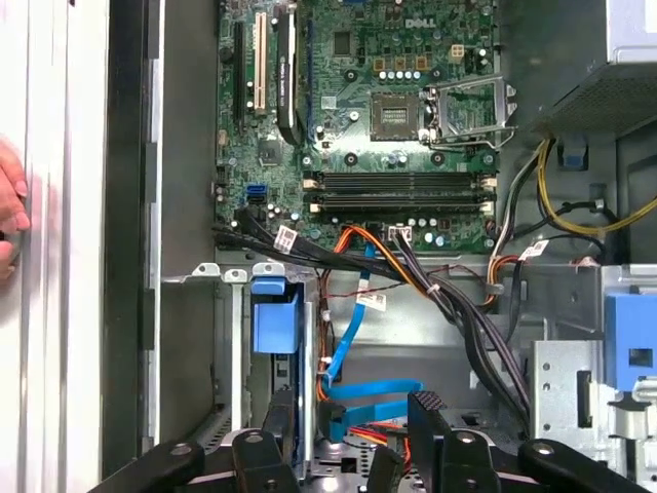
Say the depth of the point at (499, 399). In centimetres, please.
24.2 cm

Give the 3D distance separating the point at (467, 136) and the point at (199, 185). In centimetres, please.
22.4 cm

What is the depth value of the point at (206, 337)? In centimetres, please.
35.4 cm

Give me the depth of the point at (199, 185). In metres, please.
0.316 m

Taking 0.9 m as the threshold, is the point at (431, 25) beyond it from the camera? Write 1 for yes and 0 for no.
0

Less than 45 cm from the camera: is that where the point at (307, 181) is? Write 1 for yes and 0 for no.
1

